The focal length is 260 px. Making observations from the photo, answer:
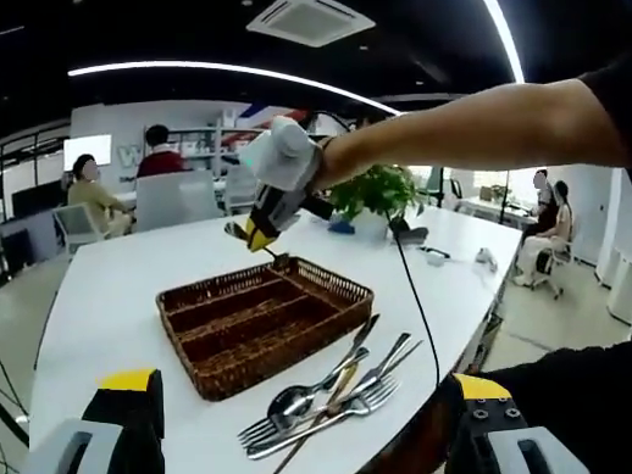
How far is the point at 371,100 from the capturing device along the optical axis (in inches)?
187.52

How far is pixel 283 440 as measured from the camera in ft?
0.715

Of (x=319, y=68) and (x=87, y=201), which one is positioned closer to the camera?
(x=87, y=201)

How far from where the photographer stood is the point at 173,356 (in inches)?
12.89

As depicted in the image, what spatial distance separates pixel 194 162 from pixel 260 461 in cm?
532.9

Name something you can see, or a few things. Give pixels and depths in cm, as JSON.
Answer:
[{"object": "white table", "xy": [110, 301], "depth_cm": 43.6}, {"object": "cutlery", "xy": [290, 402], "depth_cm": 26.5}]

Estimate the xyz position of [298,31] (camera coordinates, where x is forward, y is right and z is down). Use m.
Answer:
(1.955, -0.151, -2.062)

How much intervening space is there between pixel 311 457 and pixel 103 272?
0.745 metres

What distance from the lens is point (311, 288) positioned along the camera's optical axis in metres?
0.571

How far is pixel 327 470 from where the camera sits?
18.3 centimetres

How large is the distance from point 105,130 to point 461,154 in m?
5.571

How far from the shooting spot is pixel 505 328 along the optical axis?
1469mm

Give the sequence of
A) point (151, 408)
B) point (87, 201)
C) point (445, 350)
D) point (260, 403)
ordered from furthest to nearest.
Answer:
point (87, 201) > point (445, 350) > point (260, 403) > point (151, 408)

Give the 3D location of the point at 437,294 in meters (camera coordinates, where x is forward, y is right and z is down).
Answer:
(0.569, 0.298, 0.136)

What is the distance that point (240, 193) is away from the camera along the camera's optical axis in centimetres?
301.8

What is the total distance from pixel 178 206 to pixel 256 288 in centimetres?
95.4

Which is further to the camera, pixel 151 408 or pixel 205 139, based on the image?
pixel 205 139

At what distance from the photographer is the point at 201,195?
1.257 m
